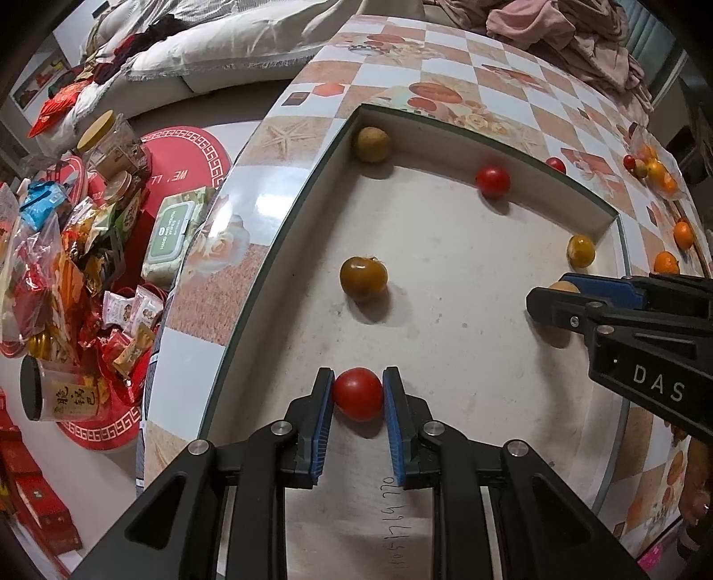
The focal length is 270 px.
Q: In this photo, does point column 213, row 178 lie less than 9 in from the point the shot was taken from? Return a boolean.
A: false
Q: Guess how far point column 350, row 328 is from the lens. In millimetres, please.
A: About 136 mm.
